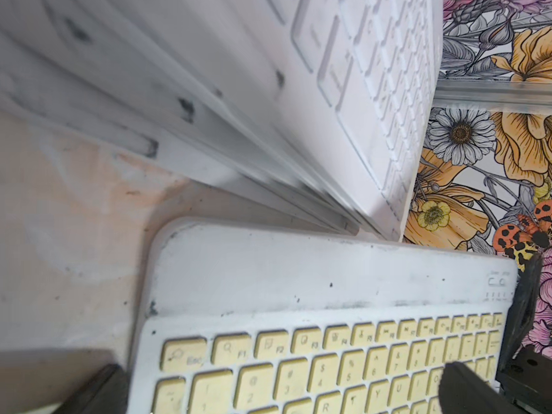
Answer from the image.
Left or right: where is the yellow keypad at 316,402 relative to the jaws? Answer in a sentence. In the photo, the yellow keypad at 316,402 is found to the right of the gripper.
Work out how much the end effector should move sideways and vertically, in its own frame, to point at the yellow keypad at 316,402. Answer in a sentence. The sideways and vertical offset from the gripper's axis to the yellow keypad at 316,402 is 1.3 cm to the right and 5.3 cm down.
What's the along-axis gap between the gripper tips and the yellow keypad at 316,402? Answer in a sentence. The approach depth from the fingertips to the yellow keypad at 316,402 is about 2.9 cm.
